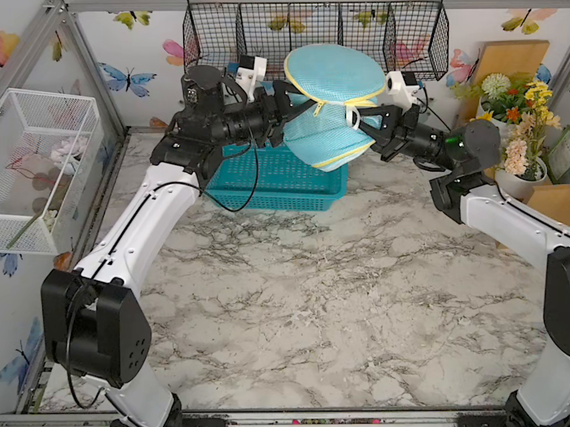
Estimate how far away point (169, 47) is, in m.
1.07
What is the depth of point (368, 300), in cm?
92.3
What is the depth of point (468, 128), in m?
0.62
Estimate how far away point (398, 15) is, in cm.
96.5
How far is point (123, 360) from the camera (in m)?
0.46
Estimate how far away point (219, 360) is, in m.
0.84
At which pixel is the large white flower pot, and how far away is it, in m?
(509, 92), 0.994 m
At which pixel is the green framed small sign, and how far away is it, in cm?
(567, 151), 112.6 cm
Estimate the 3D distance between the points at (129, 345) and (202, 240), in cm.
55.1
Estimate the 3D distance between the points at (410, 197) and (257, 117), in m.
0.56
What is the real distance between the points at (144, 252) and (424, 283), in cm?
64.7
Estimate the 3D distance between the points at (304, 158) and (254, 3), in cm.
42.5
